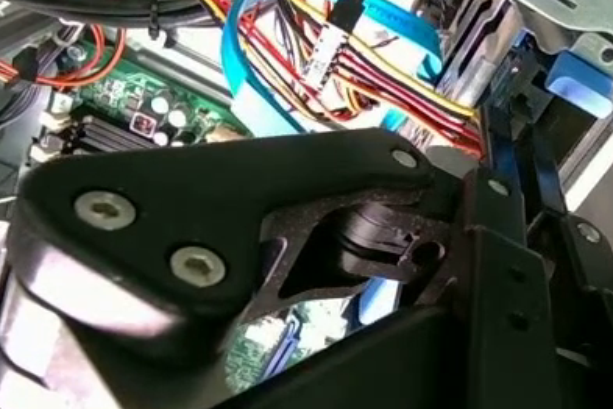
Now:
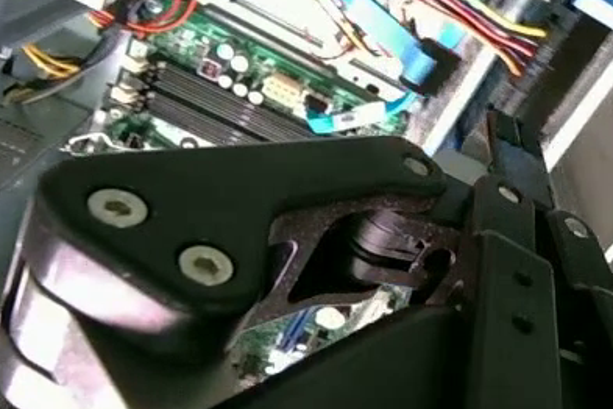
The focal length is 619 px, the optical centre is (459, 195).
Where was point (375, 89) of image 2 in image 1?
hidden
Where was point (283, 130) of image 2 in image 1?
hidden
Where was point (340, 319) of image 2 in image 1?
hidden
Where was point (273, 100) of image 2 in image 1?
hidden
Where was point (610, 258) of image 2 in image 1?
hidden
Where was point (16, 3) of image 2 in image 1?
out of view
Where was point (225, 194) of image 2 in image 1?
on the gripper
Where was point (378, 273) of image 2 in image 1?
on the gripper
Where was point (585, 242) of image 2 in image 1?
on the gripper
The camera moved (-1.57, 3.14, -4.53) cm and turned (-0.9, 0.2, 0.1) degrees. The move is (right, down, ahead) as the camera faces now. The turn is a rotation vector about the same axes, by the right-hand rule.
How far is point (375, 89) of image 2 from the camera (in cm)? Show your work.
Same point in image 1: hidden, so can't triangulate
Estimated depth: about 36.9 cm
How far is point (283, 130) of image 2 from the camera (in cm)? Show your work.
Same point in image 1: hidden, so can't triangulate
Estimated depth: about 36.5 cm
